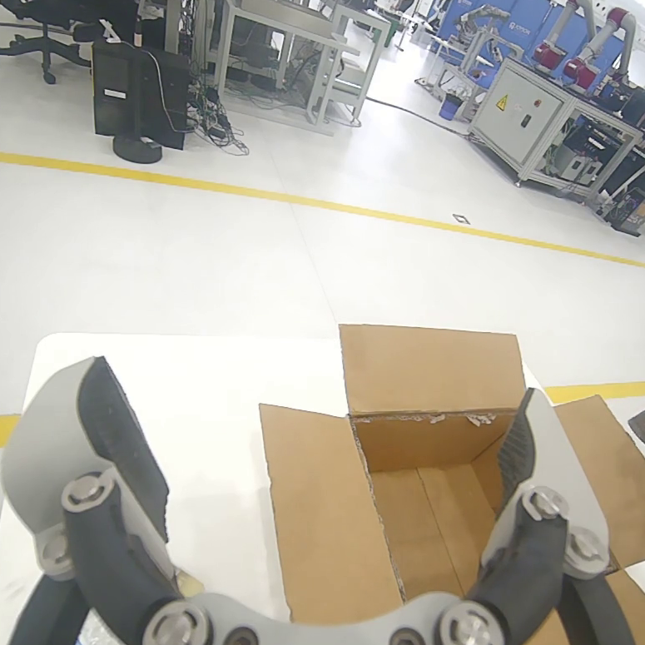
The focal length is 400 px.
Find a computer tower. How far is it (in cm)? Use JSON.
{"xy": [140, 87], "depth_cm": 201.8}
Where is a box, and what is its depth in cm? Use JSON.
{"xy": [347, 523], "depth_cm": 37.4}
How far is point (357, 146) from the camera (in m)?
3.271
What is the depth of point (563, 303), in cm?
272.2
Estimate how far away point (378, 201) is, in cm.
273.7
